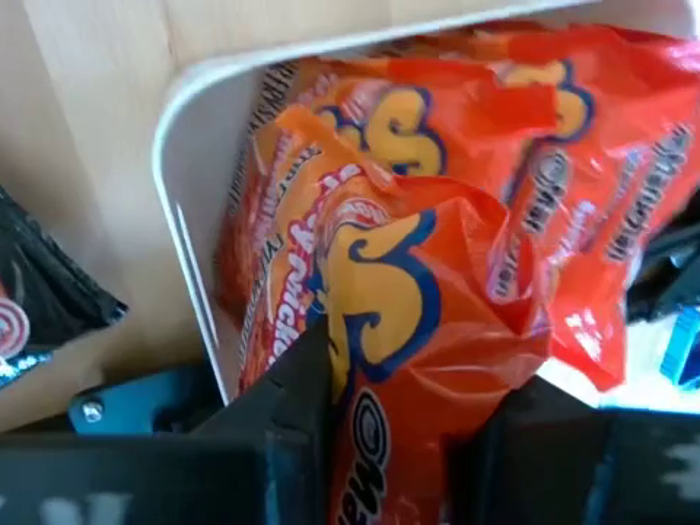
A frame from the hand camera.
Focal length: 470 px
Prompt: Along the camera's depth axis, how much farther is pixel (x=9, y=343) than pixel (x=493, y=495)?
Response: Close to 102 mm.

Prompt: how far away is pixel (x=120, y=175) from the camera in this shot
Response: It's about 186 mm away.

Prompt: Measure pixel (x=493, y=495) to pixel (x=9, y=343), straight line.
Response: Somewhere around 177 mm.

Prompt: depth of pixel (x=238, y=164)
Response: Maybe 199 mm.

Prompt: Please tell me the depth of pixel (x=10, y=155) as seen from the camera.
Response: Its depth is about 167 mm.

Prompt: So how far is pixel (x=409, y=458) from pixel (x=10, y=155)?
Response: ~179 mm

